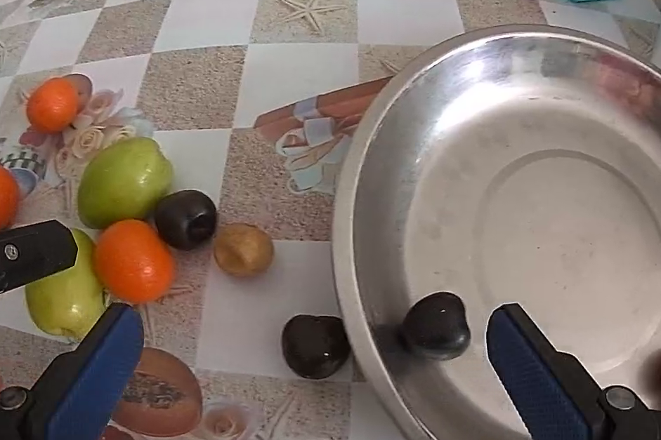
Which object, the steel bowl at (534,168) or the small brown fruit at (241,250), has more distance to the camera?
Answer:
The steel bowl is the more distant one.
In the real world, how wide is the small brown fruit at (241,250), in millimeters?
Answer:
Approximately 25mm.
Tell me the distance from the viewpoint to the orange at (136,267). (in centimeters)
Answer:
The camera is 16.3cm from the orange at (136,267).
